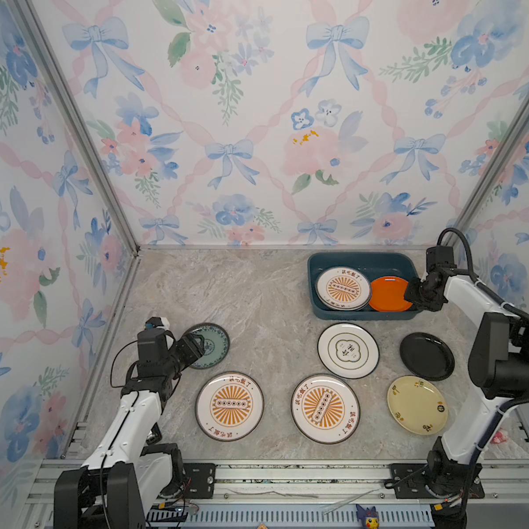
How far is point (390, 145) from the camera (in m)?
0.970
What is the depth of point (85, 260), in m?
0.965
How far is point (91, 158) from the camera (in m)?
0.954
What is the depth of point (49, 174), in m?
0.811
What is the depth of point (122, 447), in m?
0.469
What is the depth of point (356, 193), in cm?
109.9
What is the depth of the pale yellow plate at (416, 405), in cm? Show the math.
Endpoints: (388, 405), (445, 405)
Real size ≈ 15.1 cm
Apparent size = 445 - 388 = 57 px
Focal length ≈ 330 px
Distance from the camera = focal length · real size / apparent size = 330 · 15.1 / 57 = 87.4 cm
